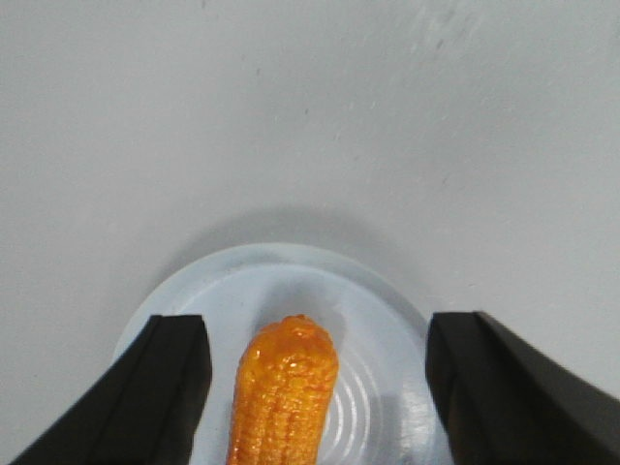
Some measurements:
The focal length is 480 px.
What's the depth of the point at (x=385, y=86) in this frame?
Answer: 9.2 inches
camera to the point at (x=201, y=431) distance pls
Answer: 10.2 inches
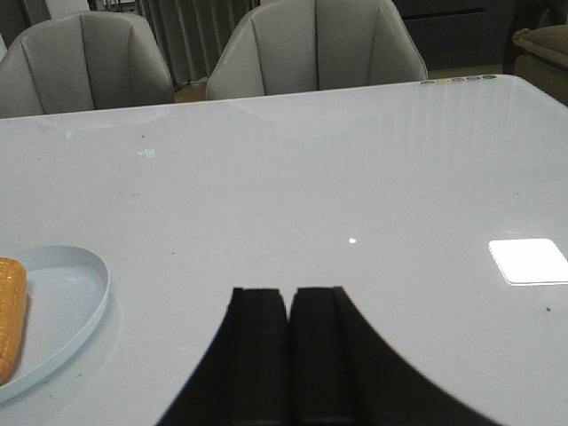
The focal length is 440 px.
What's the depth of the point at (x=202, y=376) in this frame?
Answer: 3.2 inches
camera to the point at (x=229, y=98) distance pls
Answer: 38.1 inches
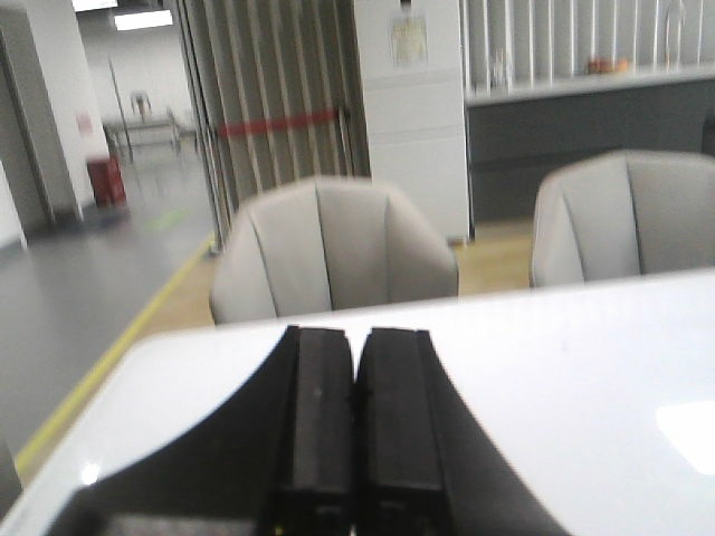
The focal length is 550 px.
What's the depth of the point at (x=575, y=202) in this frame?
Answer: 41.3 inches
camera to the point at (x=314, y=289) distance pls
Answer: 45.3 inches
